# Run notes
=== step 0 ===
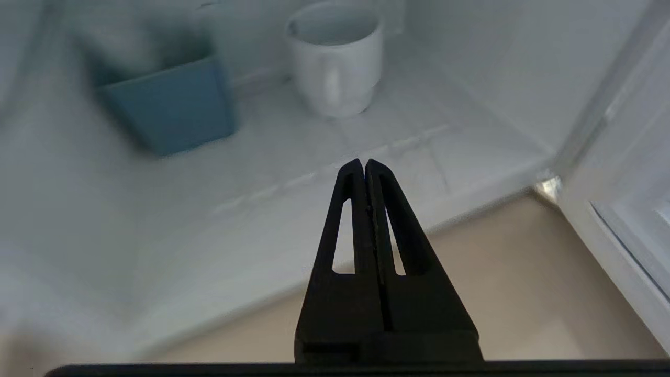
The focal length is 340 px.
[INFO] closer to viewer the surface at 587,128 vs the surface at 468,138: The surface at 587,128
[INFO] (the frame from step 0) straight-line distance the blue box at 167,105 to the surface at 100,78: 6.0cm
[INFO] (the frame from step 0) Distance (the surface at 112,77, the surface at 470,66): 30.4cm
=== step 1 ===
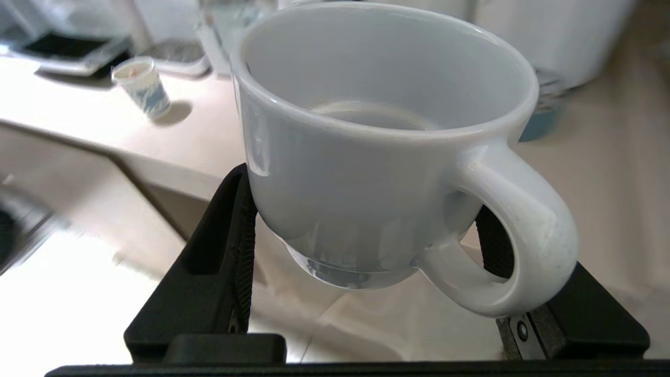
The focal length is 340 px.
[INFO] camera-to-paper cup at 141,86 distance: 59.6cm
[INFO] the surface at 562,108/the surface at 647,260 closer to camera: The surface at 647,260
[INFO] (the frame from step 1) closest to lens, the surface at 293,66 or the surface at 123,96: The surface at 293,66
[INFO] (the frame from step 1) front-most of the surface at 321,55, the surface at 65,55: The surface at 321,55
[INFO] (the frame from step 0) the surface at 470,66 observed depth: 29.3cm
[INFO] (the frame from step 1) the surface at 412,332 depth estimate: 78.0cm
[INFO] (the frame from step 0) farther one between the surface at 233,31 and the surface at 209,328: The surface at 233,31
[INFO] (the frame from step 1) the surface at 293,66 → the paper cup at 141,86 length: 59.2cm
